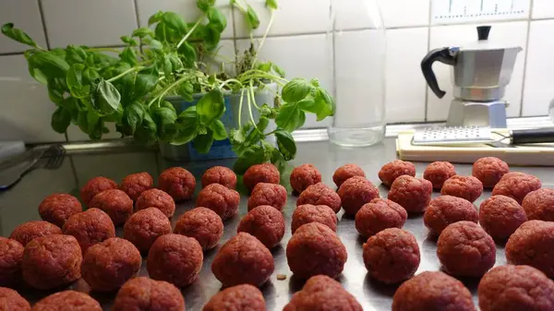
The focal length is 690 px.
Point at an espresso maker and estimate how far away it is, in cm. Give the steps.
Pixel: (475, 80)
Edges: (477, 27), (479, 125)
Span in pixels = sqrt((479 - 477)^2 + (125 - 27)^2) = 98 px
Real span ≈ 14.5 cm
Depth = focal length * real span / span in pixels = 690 * 14.5 / 98 = 102.1 cm
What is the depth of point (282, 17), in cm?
106.1
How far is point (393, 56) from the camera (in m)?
1.081
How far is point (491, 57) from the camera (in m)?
0.988
